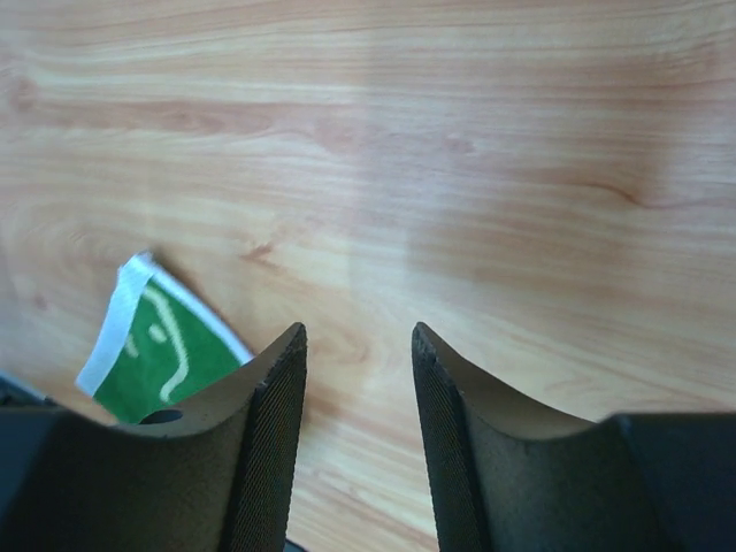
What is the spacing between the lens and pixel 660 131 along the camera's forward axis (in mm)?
121

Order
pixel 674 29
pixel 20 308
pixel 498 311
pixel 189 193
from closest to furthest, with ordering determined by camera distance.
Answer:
1. pixel 674 29
2. pixel 498 311
3. pixel 189 193
4. pixel 20 308

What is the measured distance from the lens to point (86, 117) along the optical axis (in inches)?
9.68

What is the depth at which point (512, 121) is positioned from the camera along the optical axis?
0.457 ft

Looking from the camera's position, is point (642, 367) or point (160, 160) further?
point (160, 160)

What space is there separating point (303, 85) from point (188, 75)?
6.4cm

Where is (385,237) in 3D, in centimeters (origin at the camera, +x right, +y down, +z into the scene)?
(0.9, -1.4, 17.7)

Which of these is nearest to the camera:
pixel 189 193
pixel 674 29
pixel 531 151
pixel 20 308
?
pixel 674 29

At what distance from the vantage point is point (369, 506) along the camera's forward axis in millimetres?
240

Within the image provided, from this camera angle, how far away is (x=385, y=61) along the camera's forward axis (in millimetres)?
152

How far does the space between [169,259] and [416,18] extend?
18.3 centimetres

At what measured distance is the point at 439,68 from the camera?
144mm

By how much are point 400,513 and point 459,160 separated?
181 mm

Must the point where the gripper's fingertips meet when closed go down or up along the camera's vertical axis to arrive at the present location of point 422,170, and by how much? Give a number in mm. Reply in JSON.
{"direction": "up", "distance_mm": 57}

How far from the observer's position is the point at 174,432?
62mm

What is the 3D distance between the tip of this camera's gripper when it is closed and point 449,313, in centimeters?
4.3

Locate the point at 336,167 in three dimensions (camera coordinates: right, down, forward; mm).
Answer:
(-10, -42, 177)

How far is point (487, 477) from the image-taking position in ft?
0.20

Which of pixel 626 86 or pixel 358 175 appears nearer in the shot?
pixel 626 86

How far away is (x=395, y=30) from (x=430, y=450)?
13.0cm

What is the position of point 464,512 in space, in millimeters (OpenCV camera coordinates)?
(18, 41, 77)

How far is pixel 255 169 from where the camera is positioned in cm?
19.8

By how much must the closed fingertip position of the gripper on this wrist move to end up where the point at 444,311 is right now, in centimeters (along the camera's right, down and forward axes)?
(3.3, -0.6, 2.6)

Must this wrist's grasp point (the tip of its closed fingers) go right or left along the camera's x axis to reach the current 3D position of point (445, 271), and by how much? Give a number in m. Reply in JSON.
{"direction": "right", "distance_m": 0.032}

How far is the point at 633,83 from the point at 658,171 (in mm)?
26

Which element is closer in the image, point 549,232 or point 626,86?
point 626,86

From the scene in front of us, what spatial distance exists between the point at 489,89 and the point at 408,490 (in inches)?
7.29
